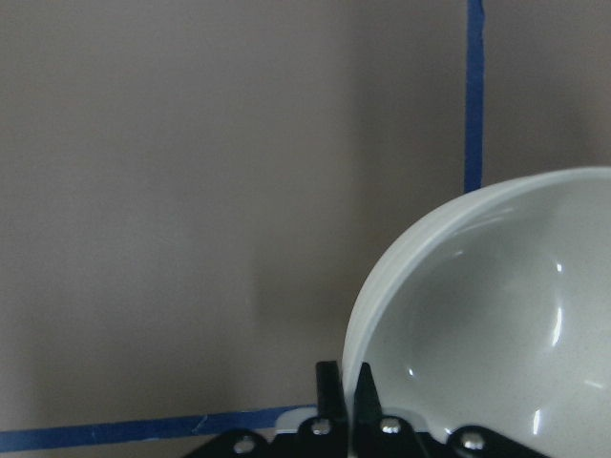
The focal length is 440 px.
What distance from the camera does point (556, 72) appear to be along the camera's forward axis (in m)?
0.230

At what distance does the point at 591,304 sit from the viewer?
7.97 inches

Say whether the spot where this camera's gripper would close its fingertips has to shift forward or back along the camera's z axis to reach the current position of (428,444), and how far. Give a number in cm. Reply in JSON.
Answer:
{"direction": "back", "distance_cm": 4.8}

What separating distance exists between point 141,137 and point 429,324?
0.163m

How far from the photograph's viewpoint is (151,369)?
0.206 meters

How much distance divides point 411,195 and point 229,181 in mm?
90

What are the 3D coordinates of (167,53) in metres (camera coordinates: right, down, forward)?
(-0.063, -0.080, 0.199)

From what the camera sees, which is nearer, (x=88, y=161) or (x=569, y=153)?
(x=88, y=161)

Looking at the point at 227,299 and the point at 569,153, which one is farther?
the point at 569,153

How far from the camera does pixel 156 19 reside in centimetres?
19.8

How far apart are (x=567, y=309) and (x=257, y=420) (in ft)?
0.518

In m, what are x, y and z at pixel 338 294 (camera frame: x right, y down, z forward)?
(0.015, 0.031, 0.218)

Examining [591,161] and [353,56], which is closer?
[353,56]

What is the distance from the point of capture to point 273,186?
8.27 inches

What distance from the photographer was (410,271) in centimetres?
18.2

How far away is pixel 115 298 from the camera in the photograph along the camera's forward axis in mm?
202

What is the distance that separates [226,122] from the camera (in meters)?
0.205

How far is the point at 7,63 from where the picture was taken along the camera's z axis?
0.621 ft

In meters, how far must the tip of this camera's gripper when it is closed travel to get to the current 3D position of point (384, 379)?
0.055

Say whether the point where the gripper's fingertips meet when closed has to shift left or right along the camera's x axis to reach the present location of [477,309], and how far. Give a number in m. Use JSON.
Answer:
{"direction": "right", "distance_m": 0.072}

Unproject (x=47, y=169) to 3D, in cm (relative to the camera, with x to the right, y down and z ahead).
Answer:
(-11.5, -2.7, 19.4)

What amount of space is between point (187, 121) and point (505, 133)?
0.520 ft

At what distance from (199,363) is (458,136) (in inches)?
6.66

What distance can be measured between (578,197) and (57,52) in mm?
226

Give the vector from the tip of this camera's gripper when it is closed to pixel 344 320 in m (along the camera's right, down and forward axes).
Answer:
(0.005, -0.013, 0.059)
